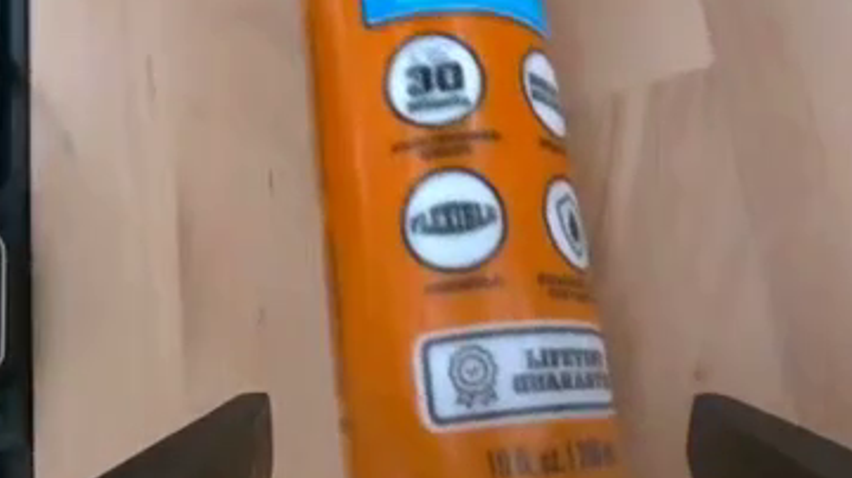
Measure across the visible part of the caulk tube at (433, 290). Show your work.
Actual size ≈ 4.2 cm
Opposite edges: (332, 300), (586, 277)
Size in the image = √((586 − 332)² + (300 − 277)²) = 255 px
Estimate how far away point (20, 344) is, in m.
0.222
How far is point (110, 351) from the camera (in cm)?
21.1
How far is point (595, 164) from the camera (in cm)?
16.0
